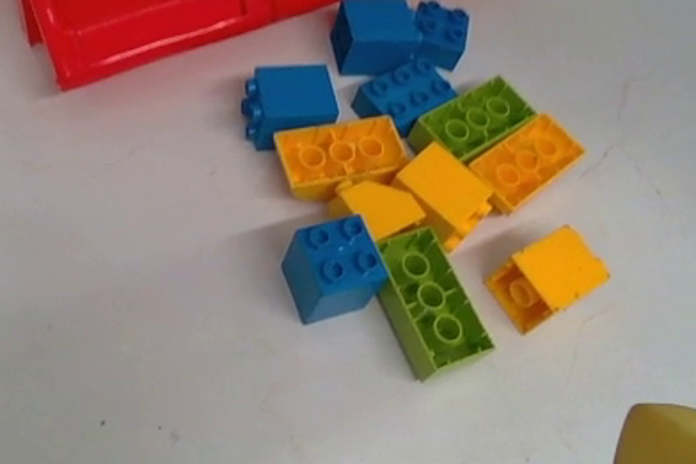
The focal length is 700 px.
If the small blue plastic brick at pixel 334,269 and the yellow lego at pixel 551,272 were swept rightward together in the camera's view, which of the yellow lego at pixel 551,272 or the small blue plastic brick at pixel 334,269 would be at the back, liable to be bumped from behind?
the small blue plastic brick
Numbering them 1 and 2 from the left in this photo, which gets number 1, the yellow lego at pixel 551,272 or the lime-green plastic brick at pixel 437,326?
the lime-green plastic brick
